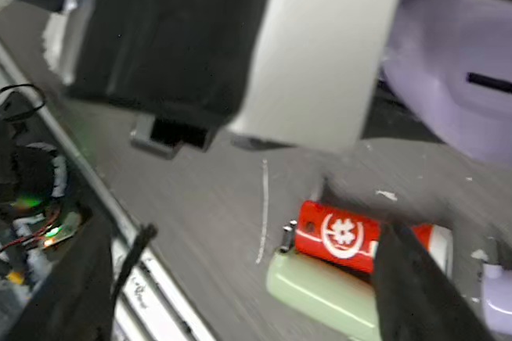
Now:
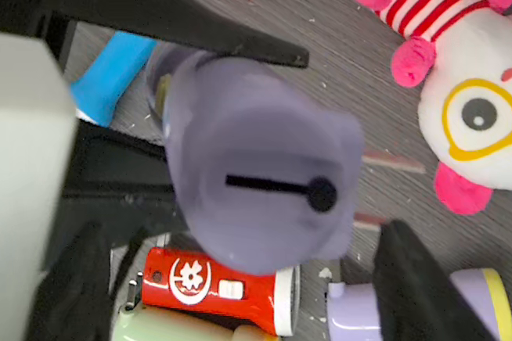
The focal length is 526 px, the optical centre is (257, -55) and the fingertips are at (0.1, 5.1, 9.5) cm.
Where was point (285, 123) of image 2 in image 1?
out of view
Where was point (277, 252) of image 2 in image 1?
out of view
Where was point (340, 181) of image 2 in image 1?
out of view
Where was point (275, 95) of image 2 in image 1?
[510, 10]
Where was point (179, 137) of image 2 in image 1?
[416, 43]
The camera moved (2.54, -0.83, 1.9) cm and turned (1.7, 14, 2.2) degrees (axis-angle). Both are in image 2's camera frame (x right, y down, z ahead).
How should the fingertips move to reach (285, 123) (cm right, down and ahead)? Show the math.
Same point in image 1: out of view, so can't triangulate
Estimated depth ≈ 10.4 cm
Right of the camera ≈ 0.6 cm
Down from the camera ≈ 3.3 cm
From the fingertips = (right, down, depth) − fingertips = (0.6, 3.3, 10.4) − (0.1, 5.1, 9.5) = (0.5, -1.8, 0.9) cm
Between the fingers? no
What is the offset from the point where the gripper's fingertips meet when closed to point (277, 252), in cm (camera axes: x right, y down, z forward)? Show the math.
Same point in image 1: out of view, so can't triangulate
Estimated depth ≈ 10.2 cm
Right of the camera ≈ 0.4 cm
Down from the camera ≈ 5.6 cm
From the fingertips = (right, down, depth) − fingertips = (0.4, 5.6, 10.2) − (0.1, 5.1, 9.5) = (0.3, 0.5, 0.7) cm
Between the fingers? yes
